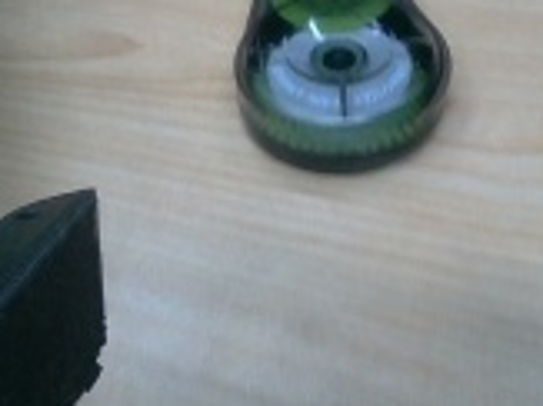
Has the correction tape dispenser seen at 341,58 got more than 3 inches of space between it and the camera? Write 1 for yes and 0 for no.
=> 1
How far back from the lens is point 104,401 (inches)? Leave out the unit.
=> 5.3
Estimate the camera's range to point 504,161. Report lengths in inches. Leave out the unit.
=> 6.4
At what distance from the camera does point 191,128 appear (inches)? Leave out the unit.
=> 6.9
